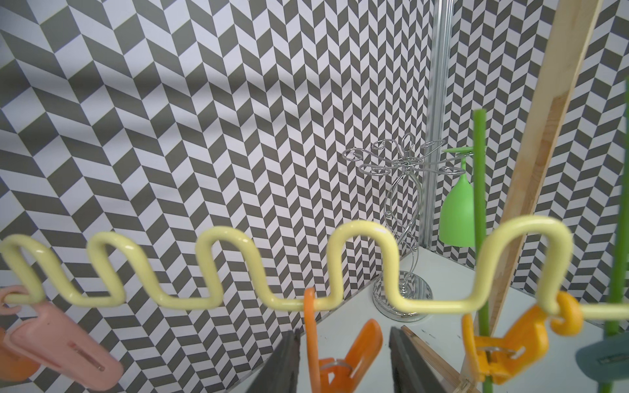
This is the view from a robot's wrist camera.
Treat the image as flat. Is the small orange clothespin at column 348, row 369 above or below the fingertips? Below.
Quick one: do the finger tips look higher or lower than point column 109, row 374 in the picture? Higher.
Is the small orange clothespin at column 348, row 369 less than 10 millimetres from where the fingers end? No.
